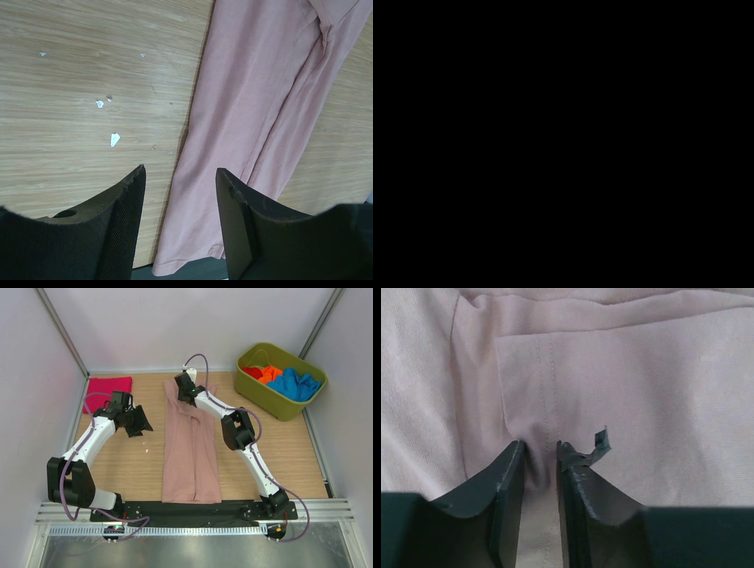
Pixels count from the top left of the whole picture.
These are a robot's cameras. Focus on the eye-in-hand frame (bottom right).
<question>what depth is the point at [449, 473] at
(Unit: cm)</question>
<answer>Roughly 14.5 cm from the viewpoint.</answer>
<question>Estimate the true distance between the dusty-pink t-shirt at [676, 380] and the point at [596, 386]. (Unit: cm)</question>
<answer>Close to 3.5 cm.</answer>
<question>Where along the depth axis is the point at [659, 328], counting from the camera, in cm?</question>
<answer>Estimated at 14.2 cm.</answer>
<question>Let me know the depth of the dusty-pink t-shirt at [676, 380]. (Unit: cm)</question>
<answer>Its depth is about 14.3 cm.</answer>
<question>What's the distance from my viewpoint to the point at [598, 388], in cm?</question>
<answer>14.7 cm or so.</answer>
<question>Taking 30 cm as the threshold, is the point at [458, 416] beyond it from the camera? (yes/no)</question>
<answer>No</answer>
